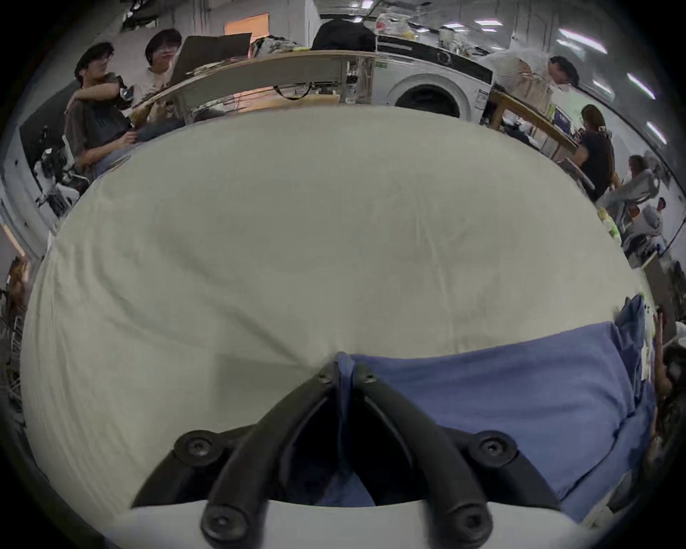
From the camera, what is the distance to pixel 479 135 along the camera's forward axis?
1.294 ft

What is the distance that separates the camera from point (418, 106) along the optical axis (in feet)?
2.25
